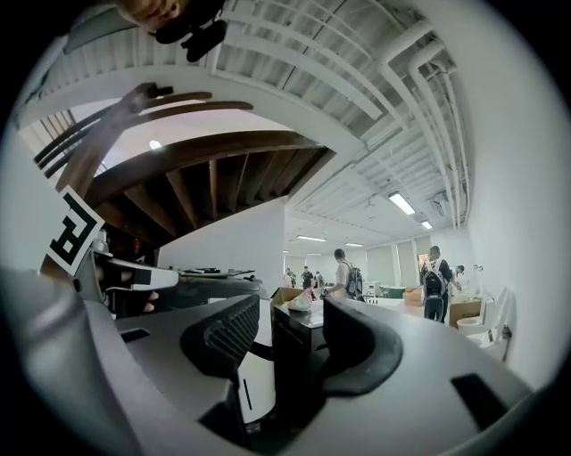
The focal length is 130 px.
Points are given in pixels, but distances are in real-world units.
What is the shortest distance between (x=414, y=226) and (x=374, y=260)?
2580 millimetres

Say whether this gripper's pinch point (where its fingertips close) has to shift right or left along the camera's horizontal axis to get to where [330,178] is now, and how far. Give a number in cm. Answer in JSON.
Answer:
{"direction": "right", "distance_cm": 60.7}

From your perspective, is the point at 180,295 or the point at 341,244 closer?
the point at 180,295

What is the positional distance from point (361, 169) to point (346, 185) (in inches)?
18.16

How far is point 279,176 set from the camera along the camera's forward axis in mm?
1660

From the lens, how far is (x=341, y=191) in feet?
8.346

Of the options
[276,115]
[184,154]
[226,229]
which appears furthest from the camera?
[226,229]

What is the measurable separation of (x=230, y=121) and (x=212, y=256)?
162.3 cm

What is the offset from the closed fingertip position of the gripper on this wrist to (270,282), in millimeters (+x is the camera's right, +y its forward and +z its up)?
(-274, 1941, -804)

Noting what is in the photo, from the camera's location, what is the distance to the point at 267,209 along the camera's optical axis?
91.28 inches

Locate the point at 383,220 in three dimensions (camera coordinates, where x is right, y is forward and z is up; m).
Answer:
(3.006, 3.787, 0.269)

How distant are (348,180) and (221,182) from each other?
175.2cm

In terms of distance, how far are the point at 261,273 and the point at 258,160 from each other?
5.192 ft

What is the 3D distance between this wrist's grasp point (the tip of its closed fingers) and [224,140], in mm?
1038

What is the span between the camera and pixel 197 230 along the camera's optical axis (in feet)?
5.515

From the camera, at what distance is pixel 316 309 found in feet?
3.165

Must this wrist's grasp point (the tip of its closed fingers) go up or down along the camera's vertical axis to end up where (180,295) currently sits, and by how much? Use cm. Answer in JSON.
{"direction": "down", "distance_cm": 21.7}

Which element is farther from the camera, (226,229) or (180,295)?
(226,229)

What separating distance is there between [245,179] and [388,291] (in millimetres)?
6713

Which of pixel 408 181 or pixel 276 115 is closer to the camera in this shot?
pixel 276 115

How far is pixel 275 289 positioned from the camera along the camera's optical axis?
2055 mm

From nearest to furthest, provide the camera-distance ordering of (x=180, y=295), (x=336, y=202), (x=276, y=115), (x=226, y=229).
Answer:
1. (x=180, y=295)
2. (x=276, y=115)
3. (x=226, y=229)
4. (x=336, y=202)

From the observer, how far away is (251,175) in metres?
1.419

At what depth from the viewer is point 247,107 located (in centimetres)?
88.4

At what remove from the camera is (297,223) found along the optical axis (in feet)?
13.769

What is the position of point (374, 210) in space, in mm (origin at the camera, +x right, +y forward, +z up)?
(2262, 3209, 483)

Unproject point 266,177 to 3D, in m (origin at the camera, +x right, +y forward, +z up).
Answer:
(-0.287, 1.669, 0.662)
